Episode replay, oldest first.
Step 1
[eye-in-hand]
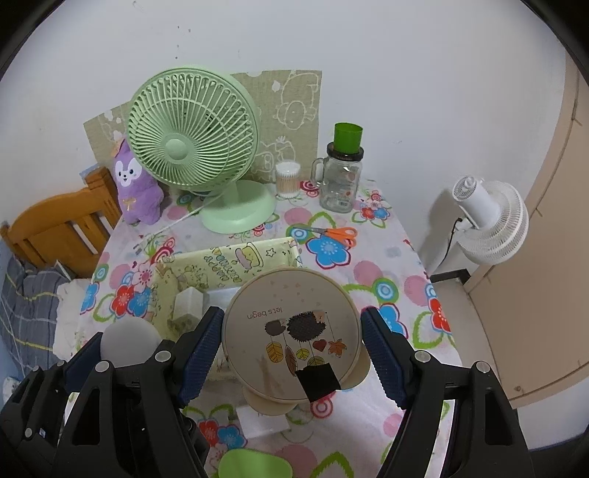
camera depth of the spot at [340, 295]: 119 millimeters
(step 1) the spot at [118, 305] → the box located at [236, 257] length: 271 millimeters
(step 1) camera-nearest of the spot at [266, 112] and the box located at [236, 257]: The box located at [236, 257]
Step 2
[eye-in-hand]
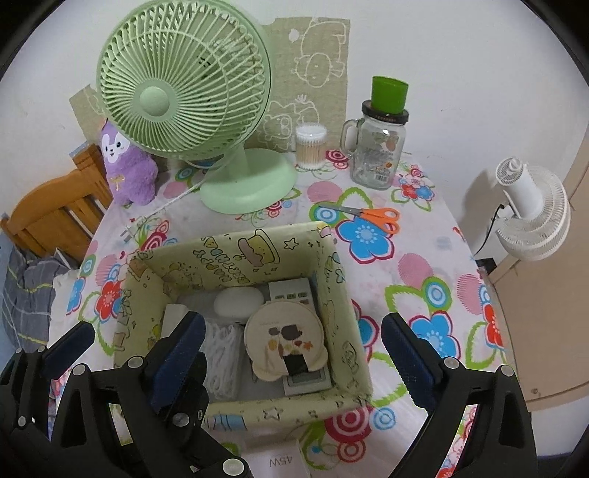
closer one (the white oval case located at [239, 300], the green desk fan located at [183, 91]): The green desk fan
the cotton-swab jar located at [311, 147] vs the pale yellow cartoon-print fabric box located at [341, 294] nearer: The pale yellow cartoon-print fabric box
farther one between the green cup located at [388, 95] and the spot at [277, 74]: The spot at [277, 74]
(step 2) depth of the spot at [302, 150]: 369 millimeters
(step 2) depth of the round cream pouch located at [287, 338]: 195 millimeters
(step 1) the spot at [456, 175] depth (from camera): 588 millimeters
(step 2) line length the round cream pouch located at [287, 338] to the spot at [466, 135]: 606 millimeters
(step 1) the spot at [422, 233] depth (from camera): 794 millimeters
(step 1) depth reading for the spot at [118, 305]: 328 millimeters
